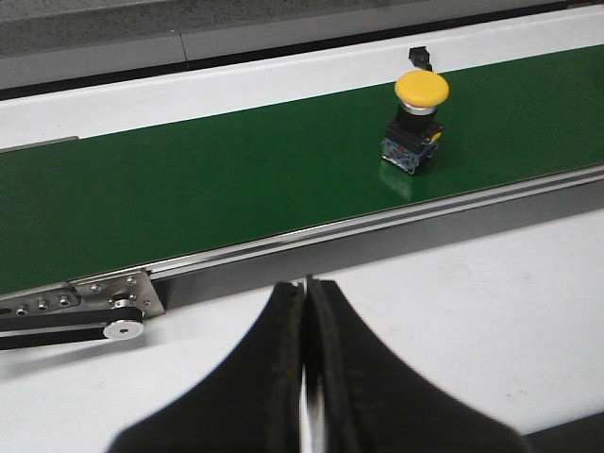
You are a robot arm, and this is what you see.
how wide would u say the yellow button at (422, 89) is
3.6 cm
